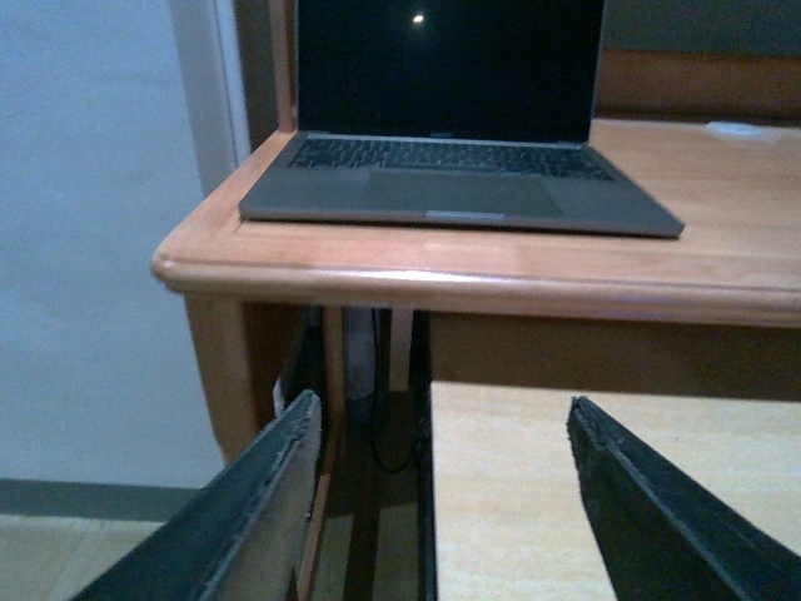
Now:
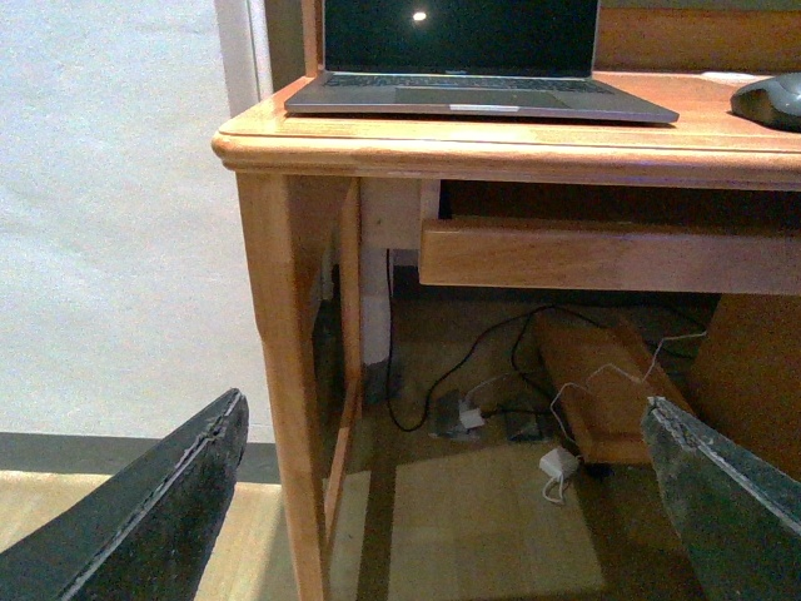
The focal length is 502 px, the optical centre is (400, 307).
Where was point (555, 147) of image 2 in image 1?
[542, 281]
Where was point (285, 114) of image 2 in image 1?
[240, 218]
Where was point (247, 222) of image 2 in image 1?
[195, 341]
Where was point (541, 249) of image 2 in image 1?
[525, 377]
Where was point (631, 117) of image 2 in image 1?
[630, 228]
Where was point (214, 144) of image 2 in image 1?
[154, 268]
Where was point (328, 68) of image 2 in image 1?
[301, 123]
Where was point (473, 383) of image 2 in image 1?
hidden
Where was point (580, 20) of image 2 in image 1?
[577, 82]
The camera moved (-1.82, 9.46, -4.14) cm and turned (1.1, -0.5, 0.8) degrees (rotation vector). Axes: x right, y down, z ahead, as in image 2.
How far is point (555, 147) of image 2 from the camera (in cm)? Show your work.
Same point in image 1: (542, 281)
Lens distortion: small
Corrected for the turn = (542, 281) rotated by (-1.1, 0.5, -0.8) degrees = (546, 289)
Shift in y = 289 − 147 = 142 px
Pixels from centre = 289 − 307 = -18 px
Depth = (focal length × move down − pixels from centre × move ahead) ÷ shift = (502 × 9.46 − (-18) × (-4.14)) ÷ 142 = (4748.92 − 74.52) ÷ 142 = 4674.4 ÷ 142 = 32.9 cm
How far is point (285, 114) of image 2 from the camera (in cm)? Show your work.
Same point in image 1: (240, 218)
Lens distortion: small
Corrected for the turn = (240, 218) rotated by (-1.1, 0.5, -0.8) degrees = (244, 230)
Shift in y = 230 − 114 = 116 px
Pixels from centre = 230 − 307 = -77 px
Depth = (focal length × move down − pixels from centre × move ahead) ÷ shift = (502 × 9.46 − (-77) × (-4.14)) ÷ 116 = (4748.92 − 318.78) ÷ 116 = 4430.14 ÷ 116 = 38.2 cm
